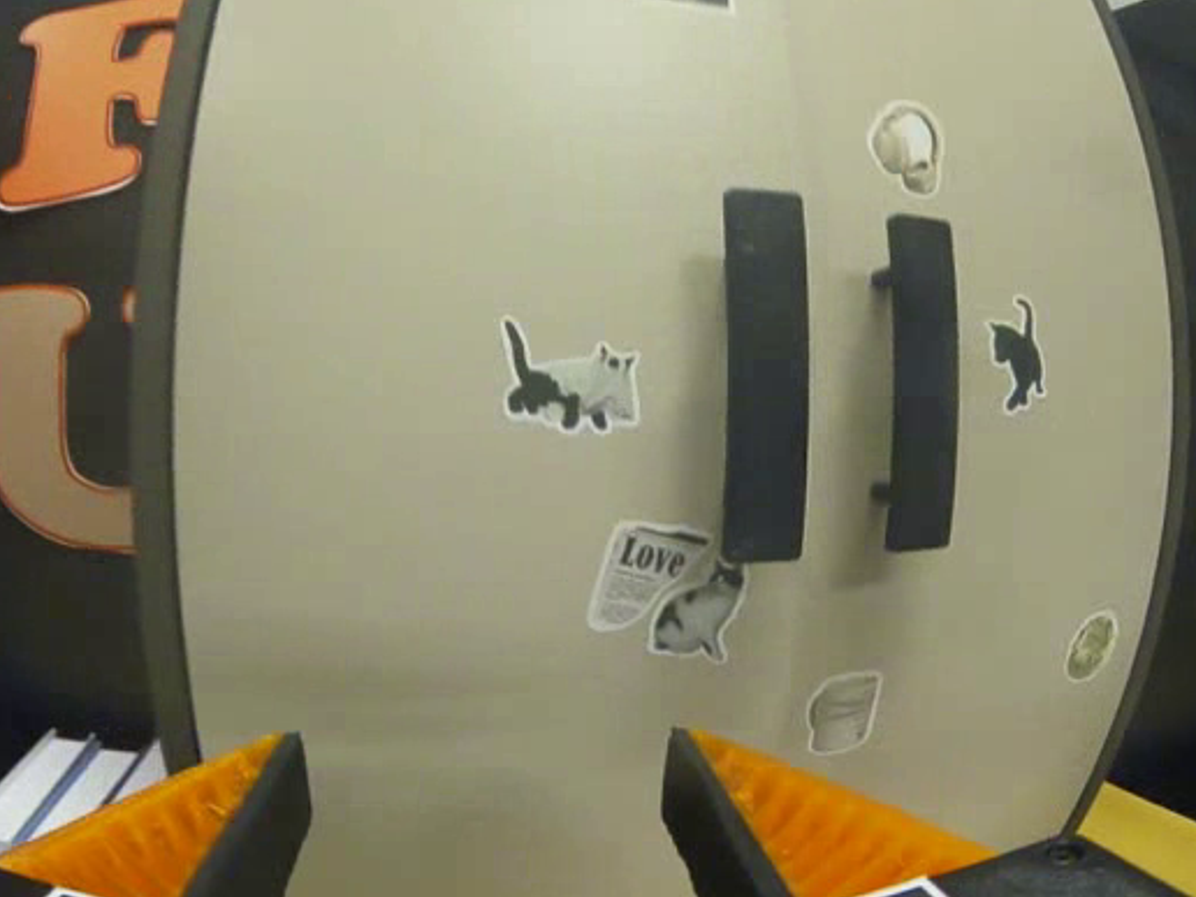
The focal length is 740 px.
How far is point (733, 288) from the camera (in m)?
0.219
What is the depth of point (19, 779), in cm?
32.0
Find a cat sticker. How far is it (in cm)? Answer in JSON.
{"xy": [571, 392], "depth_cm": 24.7}
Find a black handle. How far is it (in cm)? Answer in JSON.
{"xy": [756, 212], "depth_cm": 21.8}
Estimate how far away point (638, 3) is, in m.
0.260
